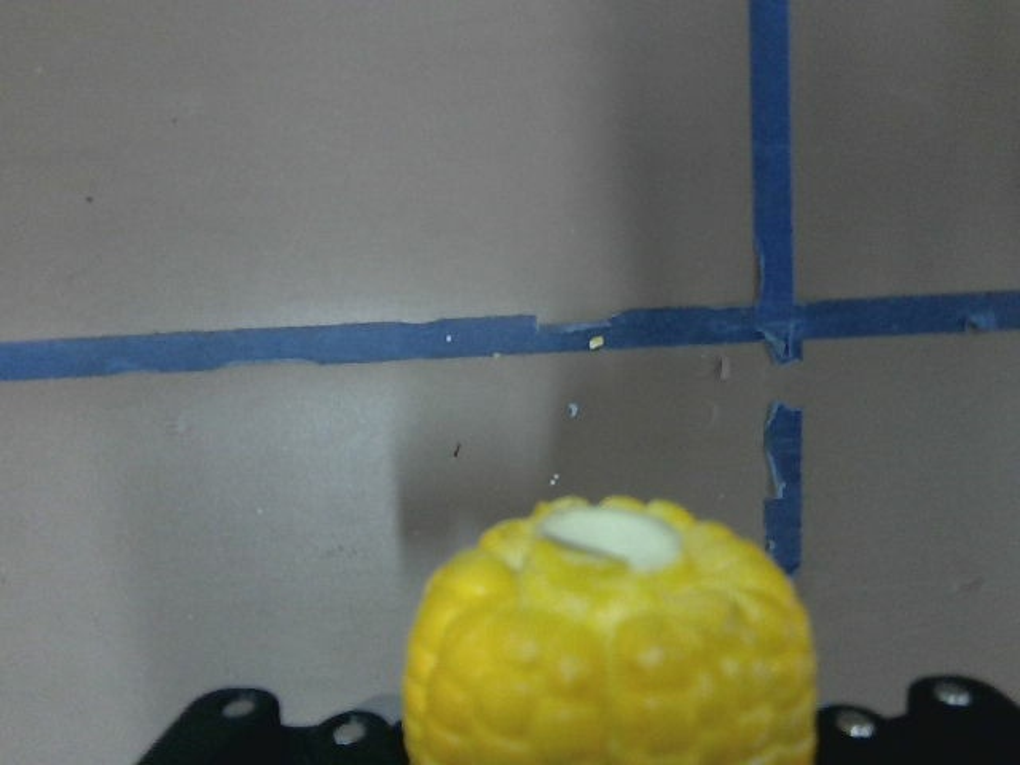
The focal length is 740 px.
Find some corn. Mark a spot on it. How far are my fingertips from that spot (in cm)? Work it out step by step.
Where the fingertips would meet: pixel (571, 650), depth ≈ 16.0 cm
Corn: pixel (617, 630), depth ≈ 9.9 cm
Forward = object depth - fingertip depth = 9.9 - 16.0 = -6.1 cm
Right of the fingertips ≈ 0.1 cm
Down from the fingertips ≈ -2.5 cm
Straight-line distance = √(forward² + right² + down²) = √((-6.1)² + 0.1² + (-2.5)²) = 6.6 cm
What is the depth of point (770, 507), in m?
0.20
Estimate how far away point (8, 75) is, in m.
0.18
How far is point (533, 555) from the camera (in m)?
0.11
